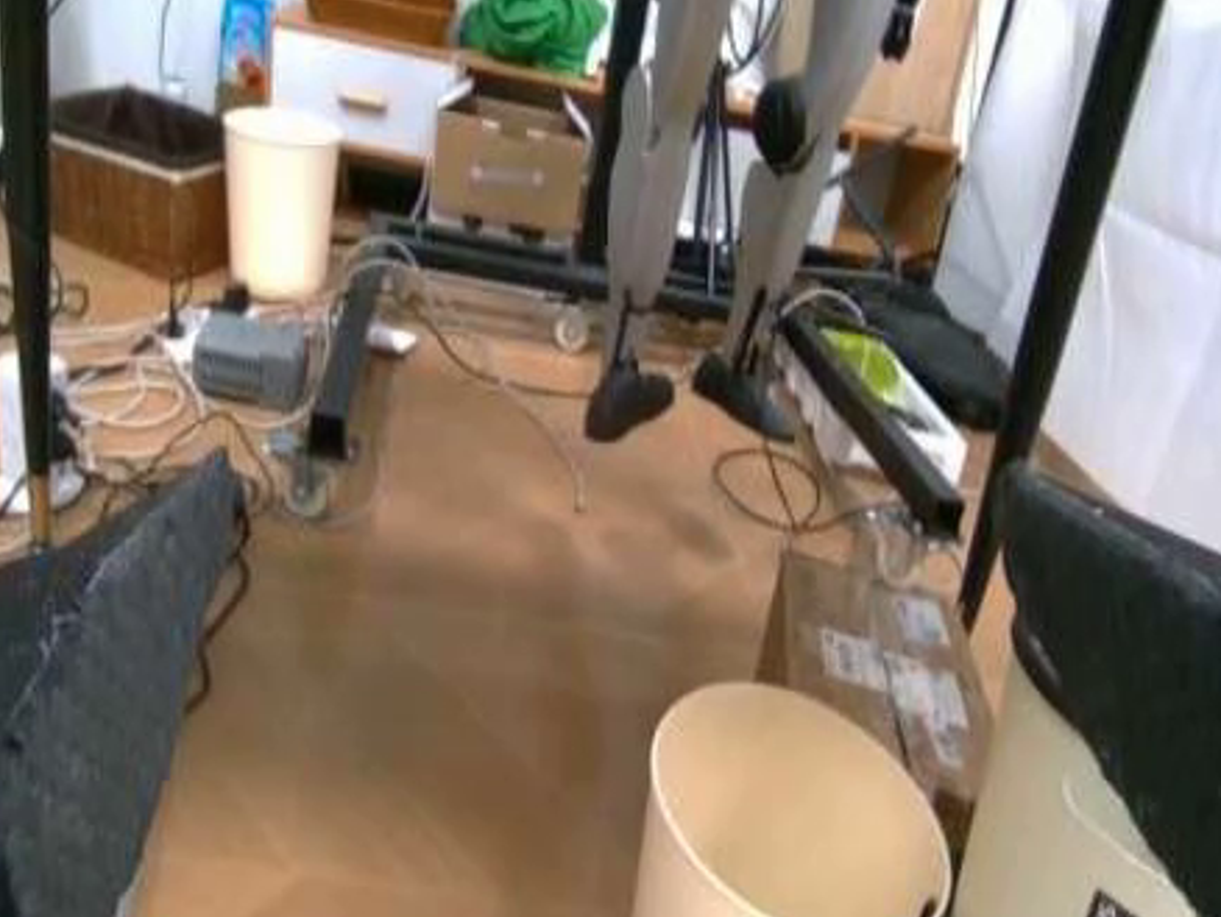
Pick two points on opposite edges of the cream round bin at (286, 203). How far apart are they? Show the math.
Actual size ≈ 21.2 cm
Edges: (229, 203), (333, 203)
Size in the image = 333 - 229 = 104 px
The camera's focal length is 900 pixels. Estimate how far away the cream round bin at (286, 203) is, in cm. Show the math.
Depth = focal length * actual size / size in the image = 900 * 21.2 / 104 = 183.5 cm
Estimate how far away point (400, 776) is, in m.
1.002
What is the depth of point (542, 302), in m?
2.235
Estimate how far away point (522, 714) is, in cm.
110.9
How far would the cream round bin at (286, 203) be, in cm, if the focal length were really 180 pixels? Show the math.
Depth = focal length * actual size / size in the image = 180 * 21.2 / 104 = 36.7 cm
